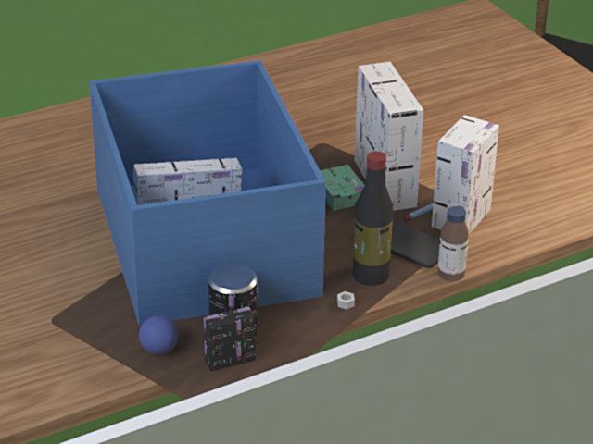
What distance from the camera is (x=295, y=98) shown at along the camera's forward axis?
9.817 feet

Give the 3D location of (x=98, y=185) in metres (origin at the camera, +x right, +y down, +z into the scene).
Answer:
(-0.346, -0.064, 2.684)

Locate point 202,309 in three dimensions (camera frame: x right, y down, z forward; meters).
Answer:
(-0.148, 0.138, 2.419)

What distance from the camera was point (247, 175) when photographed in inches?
108.54

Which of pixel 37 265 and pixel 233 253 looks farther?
pixel 37 265

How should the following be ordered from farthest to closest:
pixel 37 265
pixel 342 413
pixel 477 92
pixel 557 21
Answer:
pixel 557 21 → pixel 477 92 → pixel 37 265 → pixel 342 413

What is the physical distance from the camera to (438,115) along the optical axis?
2946 millimetres

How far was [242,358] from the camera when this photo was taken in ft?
7.621

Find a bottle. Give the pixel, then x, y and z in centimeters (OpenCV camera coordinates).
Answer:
(453, 245), at (25.3, 3.8, 246.8)

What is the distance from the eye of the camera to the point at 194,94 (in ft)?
8.705

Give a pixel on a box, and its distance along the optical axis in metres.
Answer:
(389, 129), 2.575 metres

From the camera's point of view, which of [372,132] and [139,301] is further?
[372,132]

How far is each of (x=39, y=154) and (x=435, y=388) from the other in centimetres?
108.8

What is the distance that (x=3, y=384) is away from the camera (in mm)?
2286

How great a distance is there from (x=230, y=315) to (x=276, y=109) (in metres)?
0.429

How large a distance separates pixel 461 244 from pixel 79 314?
0.622 metres

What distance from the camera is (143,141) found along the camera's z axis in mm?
2679

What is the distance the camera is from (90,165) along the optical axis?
109.68 inches

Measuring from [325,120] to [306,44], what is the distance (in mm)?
306
